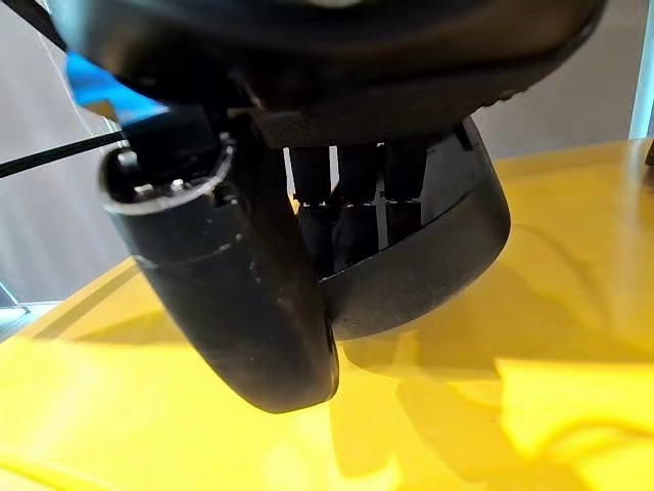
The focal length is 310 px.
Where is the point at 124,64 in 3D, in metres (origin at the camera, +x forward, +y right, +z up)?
(0.044, -0.029, 0.027)

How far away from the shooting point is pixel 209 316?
0.062 meters

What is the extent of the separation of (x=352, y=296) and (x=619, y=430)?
0.110m

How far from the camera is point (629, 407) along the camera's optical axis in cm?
11.2

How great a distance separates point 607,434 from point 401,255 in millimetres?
103

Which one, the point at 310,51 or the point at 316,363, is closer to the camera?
the point at 310,51

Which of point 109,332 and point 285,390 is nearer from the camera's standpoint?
point 285,390

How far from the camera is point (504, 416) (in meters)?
0.121

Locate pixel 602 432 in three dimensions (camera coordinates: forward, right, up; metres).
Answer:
(0.107, 0.097, -0.062)

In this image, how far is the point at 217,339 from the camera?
6.6 cm

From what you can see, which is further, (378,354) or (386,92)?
(378,354)

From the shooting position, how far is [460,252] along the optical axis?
3.40 inches

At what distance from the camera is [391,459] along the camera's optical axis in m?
0.119

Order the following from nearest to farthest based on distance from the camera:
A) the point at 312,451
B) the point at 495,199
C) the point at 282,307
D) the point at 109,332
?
the point at 282,307, the point at 495,199, the point at 312,451, the point at 109,332

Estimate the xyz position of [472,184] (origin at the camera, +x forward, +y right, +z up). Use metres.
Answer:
(0.093, 0.044, 0.021)

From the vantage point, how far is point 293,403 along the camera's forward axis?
0.269ft

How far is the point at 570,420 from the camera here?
11.4 centimetres

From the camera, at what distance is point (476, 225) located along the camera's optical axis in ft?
0.284

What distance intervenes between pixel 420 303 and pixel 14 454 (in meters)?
0.255

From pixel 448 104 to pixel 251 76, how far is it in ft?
0.110

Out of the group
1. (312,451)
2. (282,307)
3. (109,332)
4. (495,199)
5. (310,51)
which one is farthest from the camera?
(109,332)

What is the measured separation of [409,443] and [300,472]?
0.045 meters

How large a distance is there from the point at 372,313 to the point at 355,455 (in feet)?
0.242
